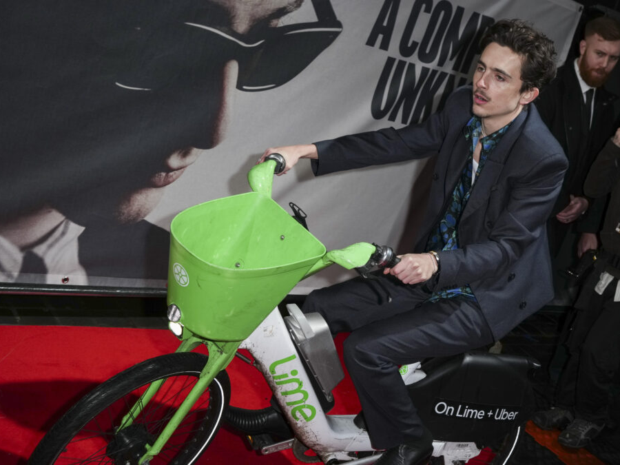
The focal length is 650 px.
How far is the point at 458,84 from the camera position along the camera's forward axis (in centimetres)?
487

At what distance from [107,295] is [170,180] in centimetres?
83

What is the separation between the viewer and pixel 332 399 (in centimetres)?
278

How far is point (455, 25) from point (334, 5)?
101 cm

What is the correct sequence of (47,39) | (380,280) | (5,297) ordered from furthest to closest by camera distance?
(5,297) > (47,39) > (380,280)

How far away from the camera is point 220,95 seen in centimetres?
401

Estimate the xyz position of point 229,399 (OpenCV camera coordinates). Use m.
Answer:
(-0.32, 0.67, 2.64)

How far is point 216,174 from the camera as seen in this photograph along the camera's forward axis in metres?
4.14

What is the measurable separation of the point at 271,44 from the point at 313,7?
351 millimetres

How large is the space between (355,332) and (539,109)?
2.44 meters

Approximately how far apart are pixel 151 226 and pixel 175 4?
1.32 metres

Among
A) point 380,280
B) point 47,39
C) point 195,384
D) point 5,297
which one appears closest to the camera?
point 195,384

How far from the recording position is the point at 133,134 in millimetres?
3854

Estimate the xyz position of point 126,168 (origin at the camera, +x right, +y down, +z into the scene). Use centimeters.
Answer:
(-108, -38, 391)

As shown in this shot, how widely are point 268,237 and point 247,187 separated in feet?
6.52

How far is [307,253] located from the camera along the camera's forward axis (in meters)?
2.28

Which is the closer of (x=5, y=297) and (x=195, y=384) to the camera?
(x=195, y=384)

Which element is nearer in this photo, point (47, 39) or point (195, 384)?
point (195, 384)

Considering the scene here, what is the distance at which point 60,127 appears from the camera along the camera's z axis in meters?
3.66

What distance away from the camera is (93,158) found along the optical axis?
3800 mm

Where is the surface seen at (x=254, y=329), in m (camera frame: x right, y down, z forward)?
(-0.19, 0.33, 2.25)

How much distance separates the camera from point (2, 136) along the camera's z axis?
3565mm
